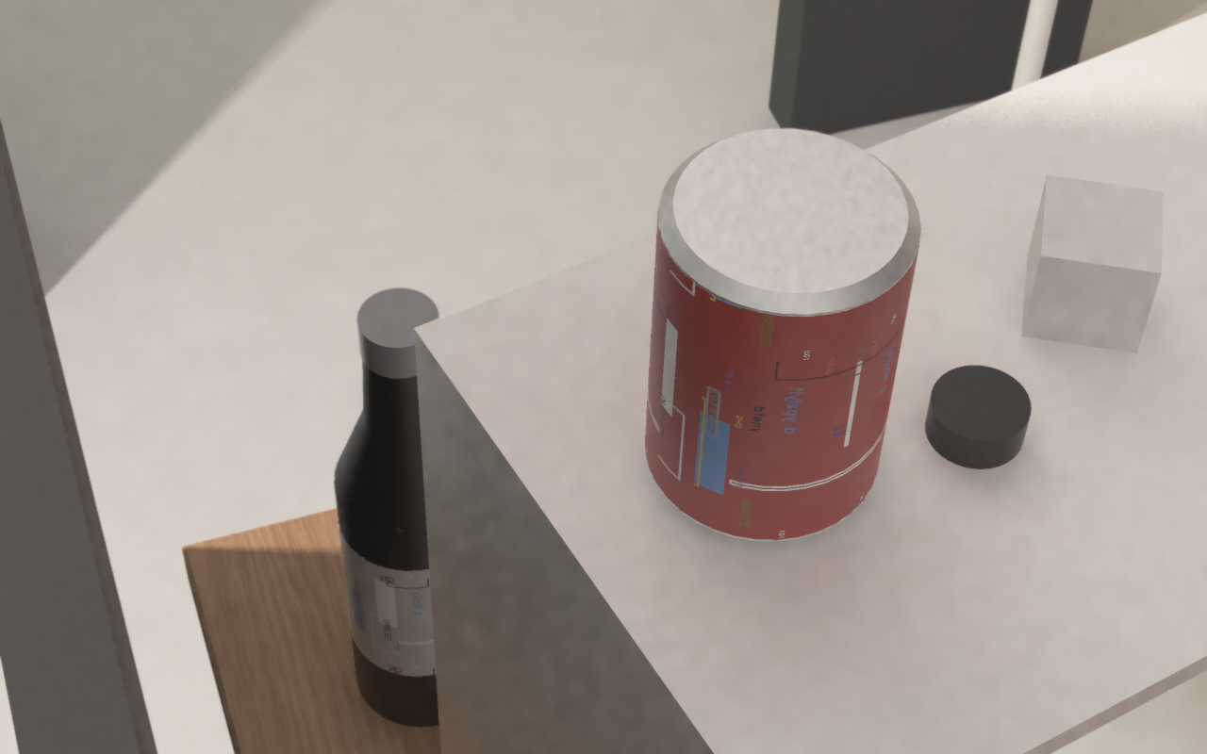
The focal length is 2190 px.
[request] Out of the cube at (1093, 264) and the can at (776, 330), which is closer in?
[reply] the can
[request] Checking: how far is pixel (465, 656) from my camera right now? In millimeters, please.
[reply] about 830 mm
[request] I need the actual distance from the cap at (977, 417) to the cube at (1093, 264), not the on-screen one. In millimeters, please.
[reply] about 64 mm
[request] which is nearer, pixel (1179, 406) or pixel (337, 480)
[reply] pixel (1179, 406)
